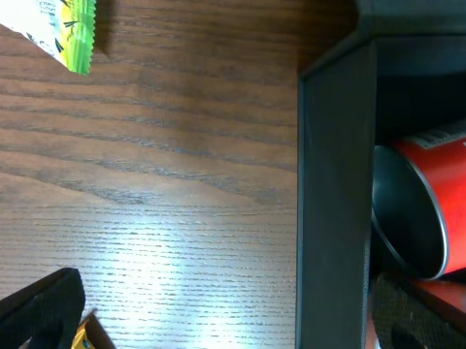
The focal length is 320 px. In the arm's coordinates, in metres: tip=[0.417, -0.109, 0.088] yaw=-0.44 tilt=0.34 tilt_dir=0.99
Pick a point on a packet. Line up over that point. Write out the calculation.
Packet: at (55, 22)
Where the gripper would land: (216, 210)
Offset right in the picture ~ -0.075 m
Offset up in the picture ~ 0.096 m
Picture right, in the arm's axes = (cos(yaw), sin(yaw)) = (cos(-0.44), sin(-0.44)) = (0.905, -0.426)
Picture up, in the arm's axes = (-sin(yaw), cos(yaw)) = (0.426, 0.905)
Move = offset right * picture right + offset up * picture up = -0.075 * (0.905, -0.426) + 0.096 * (0.426, 0.905) = (-0.027, 0.119) m
Goal = tip + move = (0.417, -0.109) + (-0.027, 0.119) = (0.390, 0.010) m
Distance to move = sqrt((-0.027)**2 + 0.119**2) = 0.122 m
Already lined up (within 0.02 m)? 0.122 >= 0.02, so no
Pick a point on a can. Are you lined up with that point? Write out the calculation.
Can: at (452, 182)
Where the gripper would land: (216, 210)
Offset right in the picture ~ 0.093 m
Offset up in the picture ~ 0.027 m
Picture right, in the arm's axes = (cos(yaw), sin(yaw)) = (cos(-0.44), sin(-0.44)) = (0.905, -0.426)
Picture up, in the arm's axes = (-sin(yaw), cos(yaw)) = (0.426, 0.905)
Move = offset right * picture right + offset up * picture up = 0.093 * (0.905, -0.426) + 0.027 * (0.426, 0.905) = (0.096, -0.015) m
Goal = tip + move = (0.417, -0.109) + (0.096, -0.015) = (0.513, -0.124) m
Distance to move = sqrt(0.096**2 + (-0.015)**2) = 0.097 m
Lined up (within 0.02 m)? 0.097 >= 0.02, so no
